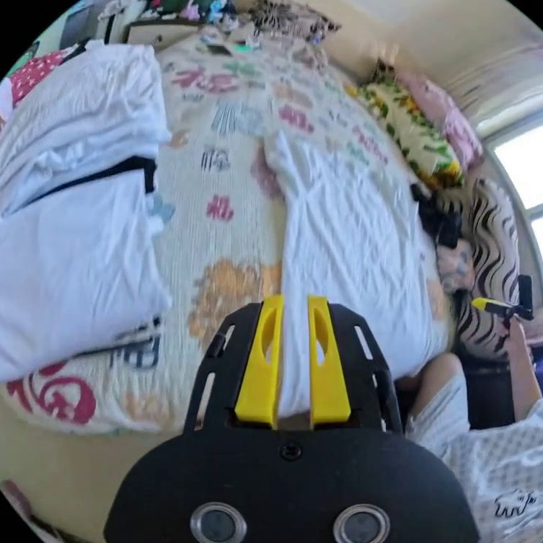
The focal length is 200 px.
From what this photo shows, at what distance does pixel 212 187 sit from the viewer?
393mm

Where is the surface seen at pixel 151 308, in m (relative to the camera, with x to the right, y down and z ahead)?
(-0.134, 0.038, 0.201)

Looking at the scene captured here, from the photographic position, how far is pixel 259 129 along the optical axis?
50.8 centimetres

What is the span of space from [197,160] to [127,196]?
22.8cm

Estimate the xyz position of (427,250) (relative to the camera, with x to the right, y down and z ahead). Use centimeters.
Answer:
(71.3, -11.5, 75.8)

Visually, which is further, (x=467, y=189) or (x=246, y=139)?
(x=467, y=189)

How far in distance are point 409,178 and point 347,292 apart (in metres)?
1.003

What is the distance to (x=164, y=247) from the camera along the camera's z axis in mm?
324

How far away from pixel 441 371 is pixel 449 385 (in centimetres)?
8.7

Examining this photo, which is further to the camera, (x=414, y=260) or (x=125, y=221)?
(x=414, y=260)

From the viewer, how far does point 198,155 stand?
0.398 metres

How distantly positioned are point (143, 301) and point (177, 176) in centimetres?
28.7

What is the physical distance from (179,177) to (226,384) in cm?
41.6

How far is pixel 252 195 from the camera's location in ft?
1.397

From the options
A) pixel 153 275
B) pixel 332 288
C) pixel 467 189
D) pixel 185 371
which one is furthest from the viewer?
pixel 467 189

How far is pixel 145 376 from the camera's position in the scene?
24.1 centimetres

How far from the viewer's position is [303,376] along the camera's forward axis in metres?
0.342

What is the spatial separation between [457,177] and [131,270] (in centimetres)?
183.2

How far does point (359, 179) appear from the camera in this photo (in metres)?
0.620

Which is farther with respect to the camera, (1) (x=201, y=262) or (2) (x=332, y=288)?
(2) (x=332, y=288)

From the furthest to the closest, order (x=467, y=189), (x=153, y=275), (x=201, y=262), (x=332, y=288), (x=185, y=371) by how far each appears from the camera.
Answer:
(x=467, y=189), (x=332, y=288), (x=201, y=262), (x=185, y=371), (x=153, y=275)

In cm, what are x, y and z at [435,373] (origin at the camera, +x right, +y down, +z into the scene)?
(60.4, 37.2, 52.4)

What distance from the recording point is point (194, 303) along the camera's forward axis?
0.315 metres
